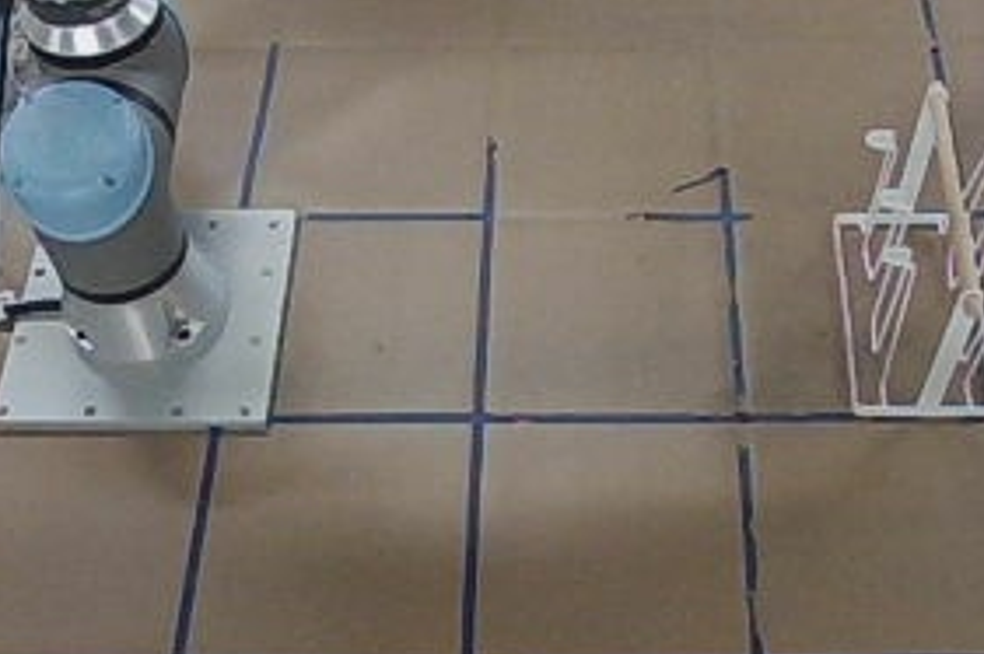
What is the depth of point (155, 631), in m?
1.082
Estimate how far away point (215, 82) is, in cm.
139.4
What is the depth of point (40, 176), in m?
1.021
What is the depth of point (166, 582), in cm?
110.3
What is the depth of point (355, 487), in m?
1.149
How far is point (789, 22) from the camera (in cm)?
143.8
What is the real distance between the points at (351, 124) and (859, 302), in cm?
56.0
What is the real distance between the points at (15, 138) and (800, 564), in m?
0.729
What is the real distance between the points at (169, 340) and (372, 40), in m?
0.464
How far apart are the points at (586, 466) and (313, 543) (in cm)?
24.8
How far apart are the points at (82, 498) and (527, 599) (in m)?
0.410
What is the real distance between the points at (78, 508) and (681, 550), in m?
0.532
